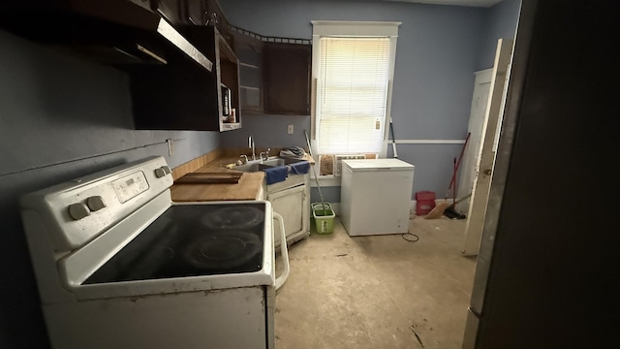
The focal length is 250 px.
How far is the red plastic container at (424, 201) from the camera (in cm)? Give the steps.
Edge pixels: (424, 190), (424, 215)
True size ≈ 34.9 cm
Apparent size = 215 - 190 = 25 px
Distance from the camera = focal length * true size / apparent size = 250 * 34.9 / 25 = 349.0 cm
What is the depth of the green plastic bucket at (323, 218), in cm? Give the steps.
Edge pixels: (323, 202), (323, 234)
True size ≈ 37.1 cm
Apparent size = 234 - 202 = 32 px
Distance from the camera = focal length * true size / apparent size = 250 * 37.1 / 32 = 289.8 cm
